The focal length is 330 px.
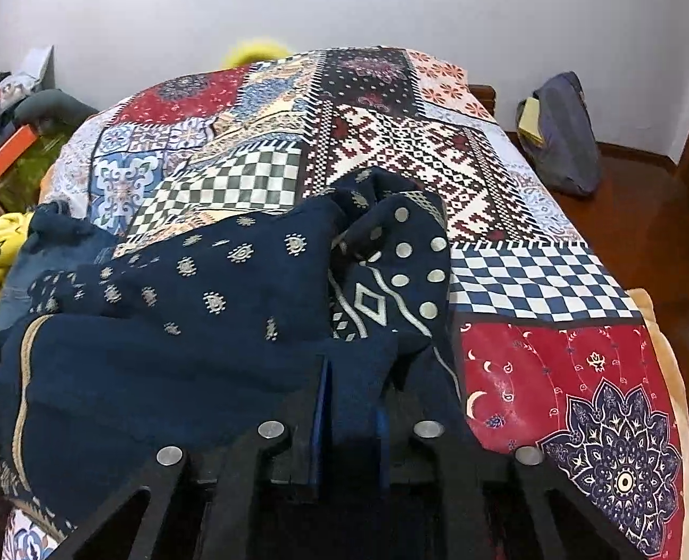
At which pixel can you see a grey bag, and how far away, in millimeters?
(563, 130), 889 millimeters

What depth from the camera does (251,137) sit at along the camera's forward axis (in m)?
0.336

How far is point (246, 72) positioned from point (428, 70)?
12.49 inches

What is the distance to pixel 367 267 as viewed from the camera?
158 mm

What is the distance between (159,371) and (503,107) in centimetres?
141.9

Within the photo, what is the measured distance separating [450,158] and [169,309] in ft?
1.045

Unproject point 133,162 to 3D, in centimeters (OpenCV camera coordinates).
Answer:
(-31.1, -17.6, 39.1)

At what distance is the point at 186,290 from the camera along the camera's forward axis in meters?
0.147

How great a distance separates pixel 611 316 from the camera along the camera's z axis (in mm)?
167

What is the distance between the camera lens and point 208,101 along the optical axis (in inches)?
17.88

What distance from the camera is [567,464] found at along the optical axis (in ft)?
0.367

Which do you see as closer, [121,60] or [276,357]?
[276,357]

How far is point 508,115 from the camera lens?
43.83 inches

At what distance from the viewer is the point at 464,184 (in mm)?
313

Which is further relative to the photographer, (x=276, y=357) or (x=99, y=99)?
(x=99, y=99)

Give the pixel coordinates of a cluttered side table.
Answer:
(19,146)

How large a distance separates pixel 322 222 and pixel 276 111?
265 mm

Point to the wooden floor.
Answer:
(637,221)

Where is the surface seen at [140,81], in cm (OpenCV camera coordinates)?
(-86.7, -85.1, 101.0)
